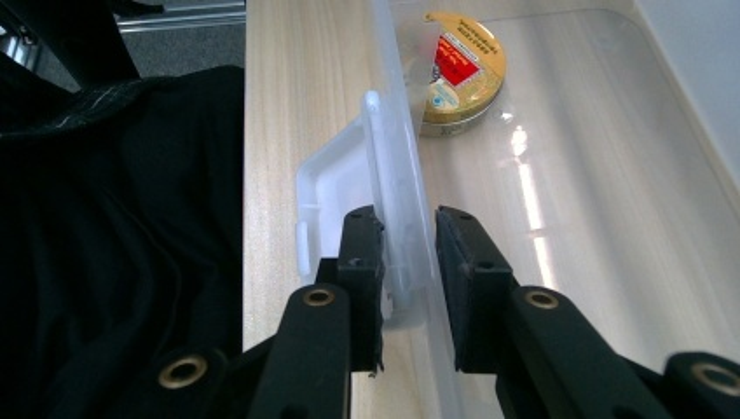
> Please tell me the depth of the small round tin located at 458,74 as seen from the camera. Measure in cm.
19.9
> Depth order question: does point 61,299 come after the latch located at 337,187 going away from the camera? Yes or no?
Yes
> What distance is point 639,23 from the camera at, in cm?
24.6
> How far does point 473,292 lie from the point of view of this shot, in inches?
2.8
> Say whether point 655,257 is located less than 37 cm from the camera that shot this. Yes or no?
Yes
